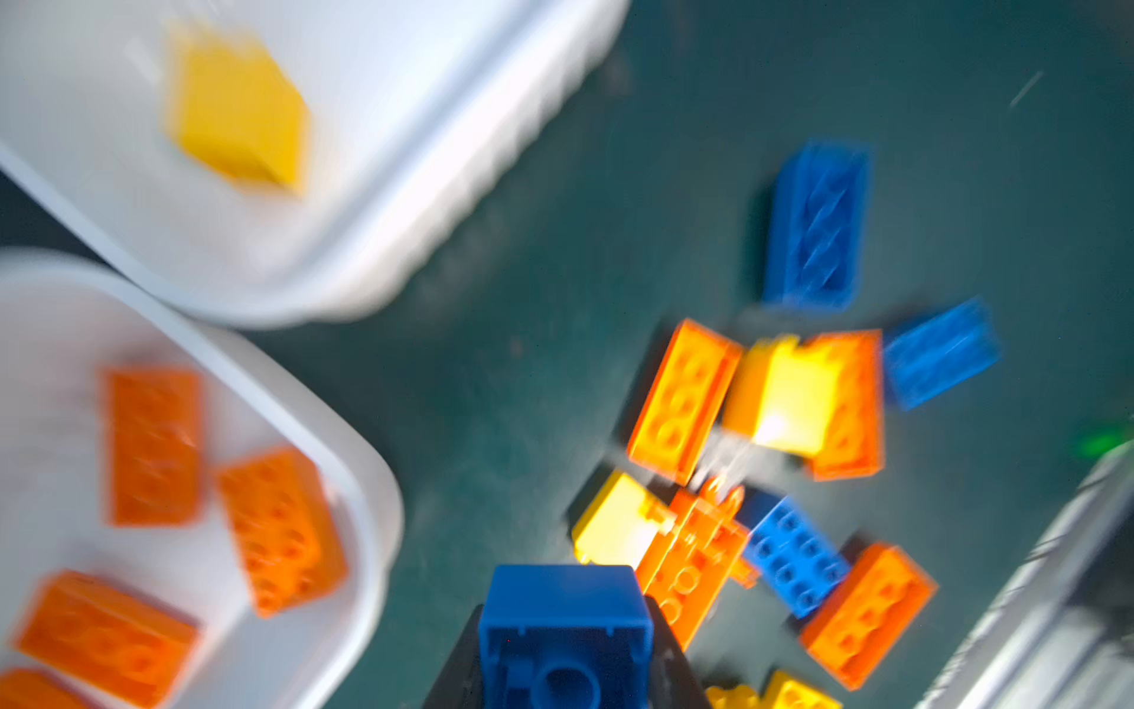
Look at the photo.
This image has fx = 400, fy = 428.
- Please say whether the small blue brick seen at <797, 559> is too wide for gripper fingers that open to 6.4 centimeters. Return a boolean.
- False
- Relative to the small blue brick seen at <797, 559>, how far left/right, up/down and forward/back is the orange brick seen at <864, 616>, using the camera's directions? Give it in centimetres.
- 4.5 centimeters right / 3.4 centimeters down / 1.6 centimeters forward
